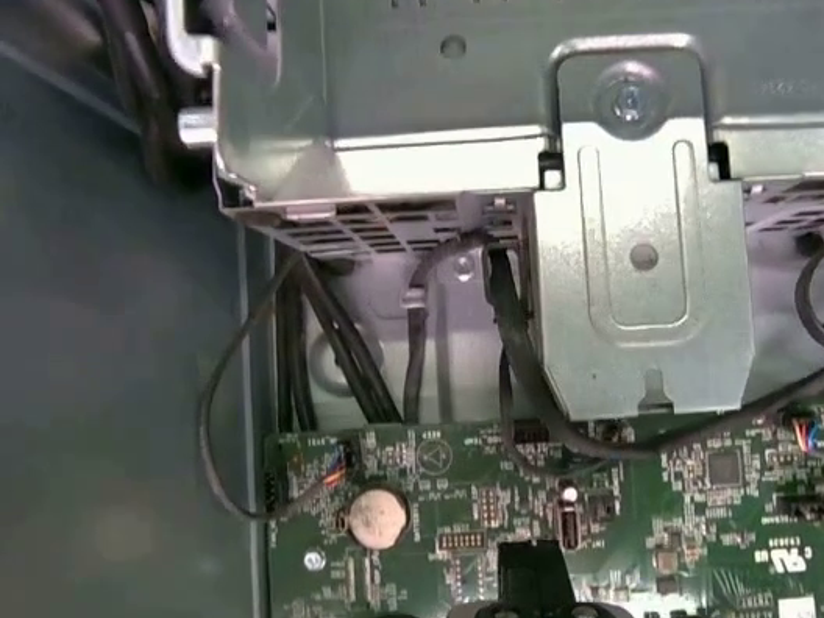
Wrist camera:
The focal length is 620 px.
<question>From this photo, how wide is the coin battery in metres?</question>
<answer>0.019 m</answer>
<question>how far away is the metal drive cage at (640,241) from the coin battery at (375,515)
[metres]</question>
<answer>0.133 m</answer>
<question>Estimate how far from the lens the coin battery is. [metres]</question>
<answer>0.211 m</answer>
<question>How far is the metal drive cage from me, looking through this camera in metres?</question>
<answer>0.141 m</answer>
